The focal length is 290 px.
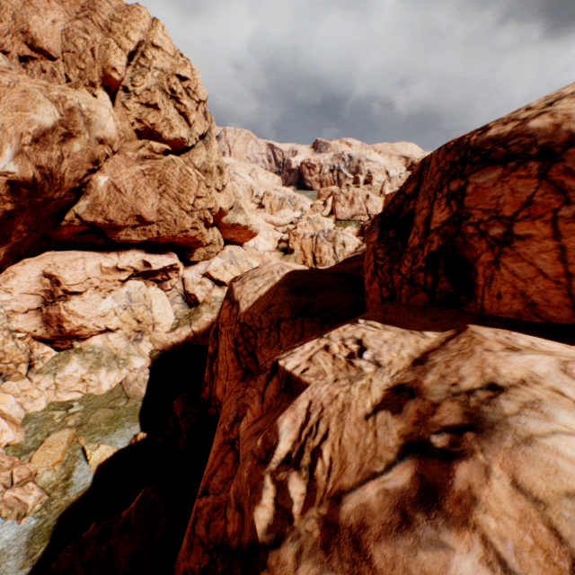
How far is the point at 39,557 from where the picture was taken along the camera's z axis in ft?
46.1

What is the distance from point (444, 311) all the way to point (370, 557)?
6.98 meters

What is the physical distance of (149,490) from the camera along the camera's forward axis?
1526 centimetres

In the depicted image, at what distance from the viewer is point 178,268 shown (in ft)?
117

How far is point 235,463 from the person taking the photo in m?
12.5

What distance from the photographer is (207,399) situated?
21.8 m

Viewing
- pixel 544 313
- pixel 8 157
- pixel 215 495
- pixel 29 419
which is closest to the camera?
pixel 544 313

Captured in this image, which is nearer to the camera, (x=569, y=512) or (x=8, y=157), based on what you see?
(x=569, y=512)

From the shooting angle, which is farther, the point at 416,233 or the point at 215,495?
the point at 215,495

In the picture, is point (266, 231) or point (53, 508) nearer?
point (53, 508)

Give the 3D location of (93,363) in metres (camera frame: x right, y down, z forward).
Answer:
(-18.01, 7.06, 26.75)

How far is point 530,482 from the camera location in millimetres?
3283

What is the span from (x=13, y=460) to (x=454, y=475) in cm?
2626

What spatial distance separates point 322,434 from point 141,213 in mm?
29363

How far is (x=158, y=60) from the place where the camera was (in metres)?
29.4

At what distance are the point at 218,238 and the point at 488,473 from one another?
3953 centimetres

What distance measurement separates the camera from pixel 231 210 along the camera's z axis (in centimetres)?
3900

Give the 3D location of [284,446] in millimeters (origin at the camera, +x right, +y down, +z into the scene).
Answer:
(-60, 3044, 5488)

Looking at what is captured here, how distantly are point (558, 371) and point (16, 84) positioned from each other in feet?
101

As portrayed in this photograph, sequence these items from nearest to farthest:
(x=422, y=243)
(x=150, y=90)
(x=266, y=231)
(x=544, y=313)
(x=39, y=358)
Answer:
(x=544, y=313) → (x=422, y=243) → (x=39, y=358) → (x=150, y=90) → (x=266, y=231)

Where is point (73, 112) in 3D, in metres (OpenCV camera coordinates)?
(-16.55, -13.50, 22.20)

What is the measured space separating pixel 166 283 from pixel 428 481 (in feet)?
119

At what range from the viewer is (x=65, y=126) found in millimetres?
22062
